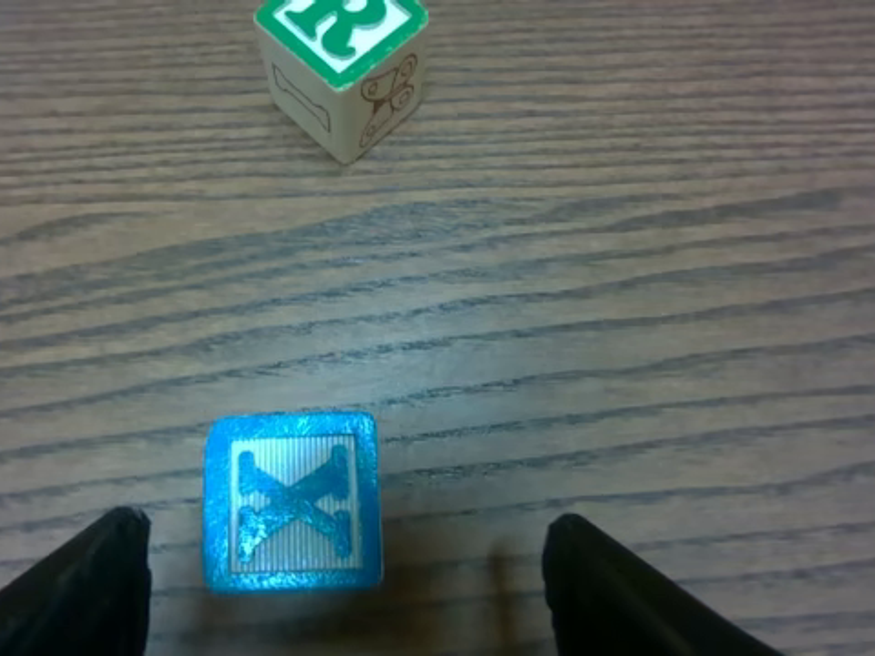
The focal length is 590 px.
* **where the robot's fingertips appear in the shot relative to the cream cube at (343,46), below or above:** below
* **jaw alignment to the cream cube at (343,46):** left: 0.00 m, up: 0.07 m
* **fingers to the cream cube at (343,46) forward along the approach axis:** 0.07 m
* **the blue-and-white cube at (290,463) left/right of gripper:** left
